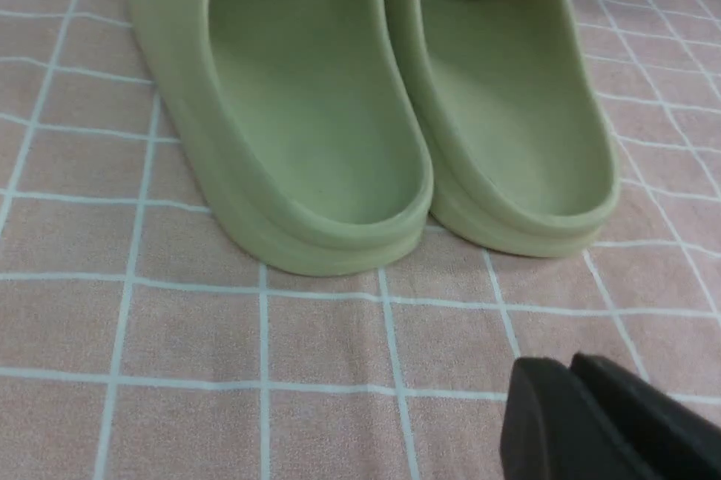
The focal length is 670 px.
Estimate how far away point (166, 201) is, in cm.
27.4
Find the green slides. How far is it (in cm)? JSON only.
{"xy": [346, 153], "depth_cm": 28.7}
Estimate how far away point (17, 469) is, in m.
0.196
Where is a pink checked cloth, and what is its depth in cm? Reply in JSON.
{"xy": [50, 324], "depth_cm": 22.8}
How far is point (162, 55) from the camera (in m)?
0.298
